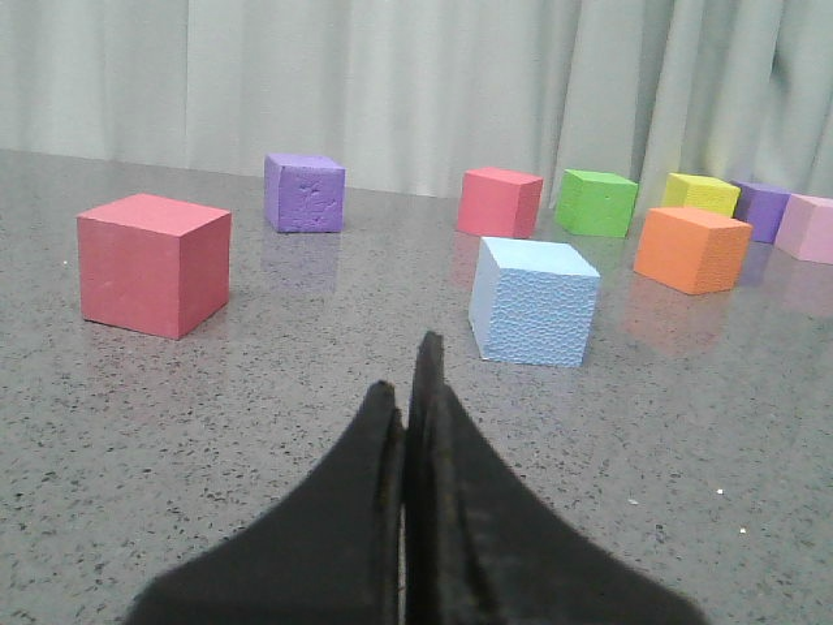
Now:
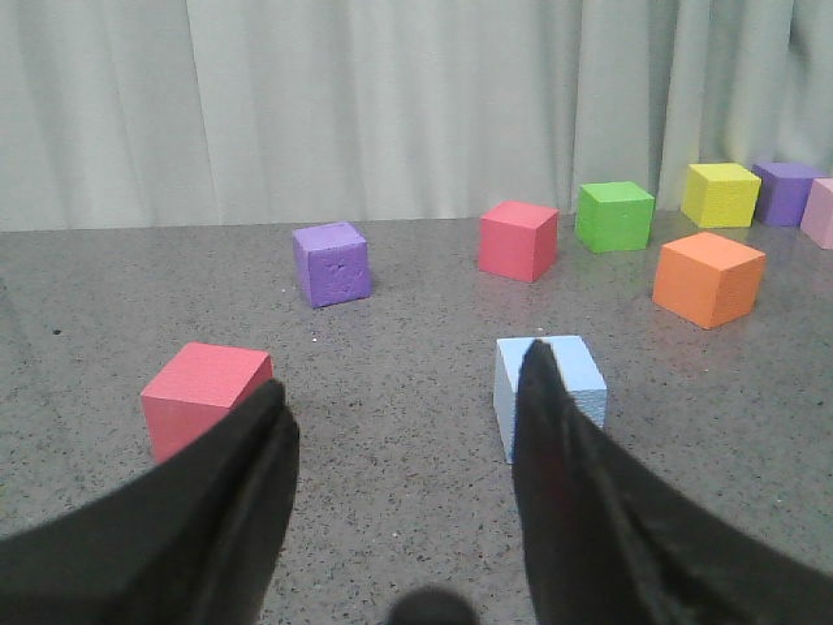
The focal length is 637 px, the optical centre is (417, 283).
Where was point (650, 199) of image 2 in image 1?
[633, 186]
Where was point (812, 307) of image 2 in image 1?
[793, 294]
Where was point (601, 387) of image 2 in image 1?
[595, 274]
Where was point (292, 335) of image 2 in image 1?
[252, 247]
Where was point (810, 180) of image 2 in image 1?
[786, 196]
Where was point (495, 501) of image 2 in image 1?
[467, 385]
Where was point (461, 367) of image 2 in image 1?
[434, 289]
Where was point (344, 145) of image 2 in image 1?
[330, 102]
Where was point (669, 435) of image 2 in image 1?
[656, 359]
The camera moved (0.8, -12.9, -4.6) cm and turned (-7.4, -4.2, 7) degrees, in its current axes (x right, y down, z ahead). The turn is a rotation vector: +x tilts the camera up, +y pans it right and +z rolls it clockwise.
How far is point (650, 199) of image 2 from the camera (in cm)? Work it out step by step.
Same point in image 1: (633, 186)
Lens distortion: small
Without the rotation = (633, 186) rotated by (7.4, 4.2, -7) degrees = (675, 65)
Disparity in y = 65 − 199 = -134 px
Pixels from centre = 65 − 283 = -218 px
Depth = (focal length × move down − pixels from centre × move ahead) / disparity = (637 × (-12.9) − (-218) × (-4.6)) / (-134) = (-8217.3 − 1002.8) / (-134) = -9220.1 / (-134) = 68.8 cm
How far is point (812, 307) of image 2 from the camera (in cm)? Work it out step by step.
Same point in image 1: (793, 294)
Lens distortion: small
Without the rotation = (793, 294) rotated by (7.4, 4.2, -7) degrees = (857, 158)
Disparity in y = 158 − 307 = -149 px
Pixels from centre = 158 − 283 = -125 px
Depth = (focal length × move down − pixels from centre × move ahead) / disparity = (637 × (-12.9) − (-125) × (-4.6)) / (-149) = (-8217.3 − 575) / (-149) = -8792.3 / (-149) = 59.0 cm
